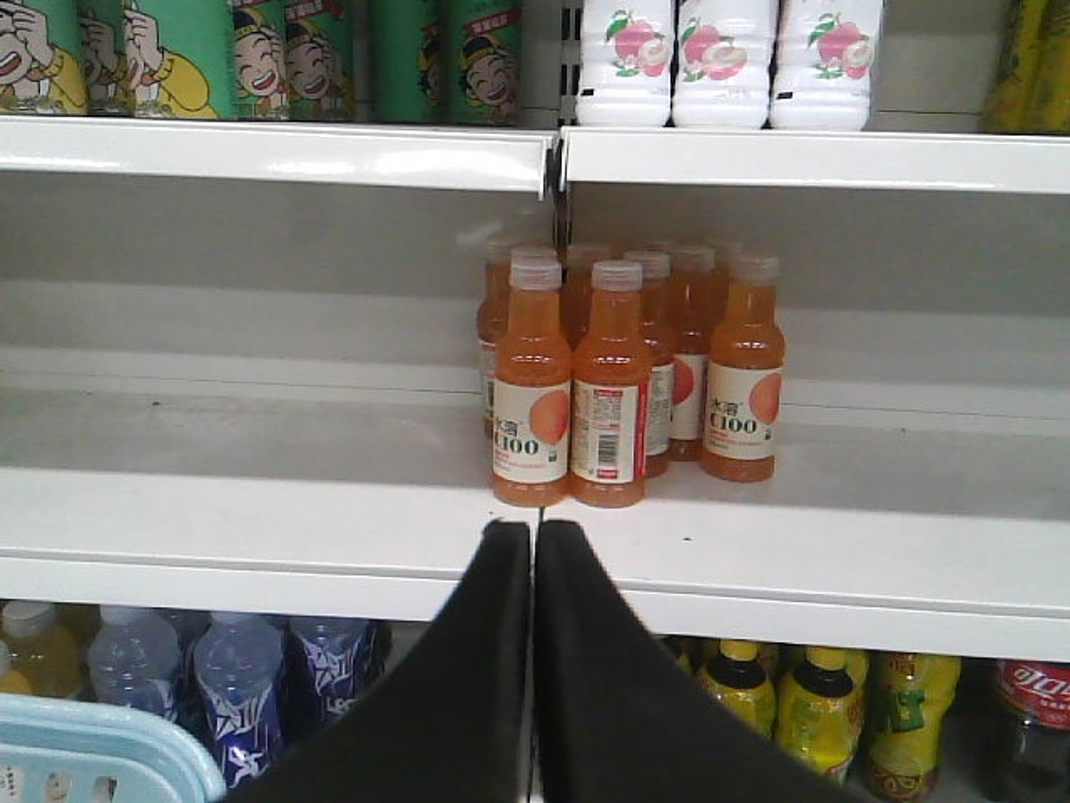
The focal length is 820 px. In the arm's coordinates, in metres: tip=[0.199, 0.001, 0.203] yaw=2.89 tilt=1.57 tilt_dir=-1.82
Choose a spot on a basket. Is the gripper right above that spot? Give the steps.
Basket: pixel (84, 751)
Going straight down, the gripper lands: below the picture
Offset right in the picture ≈ -0.158 m
Offset up in the picture ≈ 0.141 m
Picture right, in the arm's axes = (cos(yaw), sin(yaw)) = (cos(2.89), sin(2.89)) = (-0.969, 0.249)
Picture up, in the arm's axes = (-sin(yaw), cos(yaw)) = (-0.249, -0.969)
Move = offset right × picture right + offset up × picture up = -0.158 × (-0.969, 0.249) + 0.141 × (-0.249, -0.969) = (0.118, -0.176) m
Target = tip + move = (0.199, 0.001) + (0.118, -0.176) = (0.317, -0.175) m
Length of the move = √(0.118² + (-0.176)²) = 0.212 m
Lined up (within 0.02 m)? 0.212 ≥ 0.02, so no
